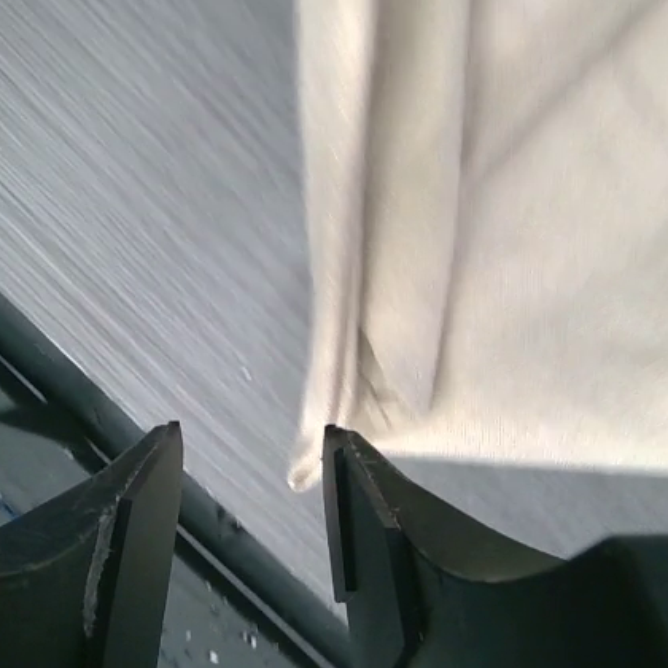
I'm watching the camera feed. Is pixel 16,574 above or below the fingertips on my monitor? below
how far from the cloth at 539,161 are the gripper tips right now 4.6in
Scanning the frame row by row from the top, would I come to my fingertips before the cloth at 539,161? no
